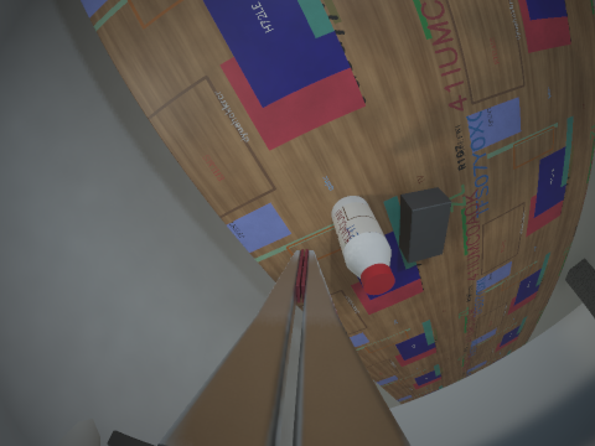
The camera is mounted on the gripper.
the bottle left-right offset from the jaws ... right by 5.0 cm
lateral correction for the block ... right by 13.3 cm
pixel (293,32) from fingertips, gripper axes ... left by 1.6 cm, up by 16.9 cm, forward by 10.7 cm
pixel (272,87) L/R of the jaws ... left
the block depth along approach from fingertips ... 15.0 cm
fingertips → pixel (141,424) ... 43.4 cm
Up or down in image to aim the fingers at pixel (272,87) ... up
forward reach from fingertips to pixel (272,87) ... 11.9 cm
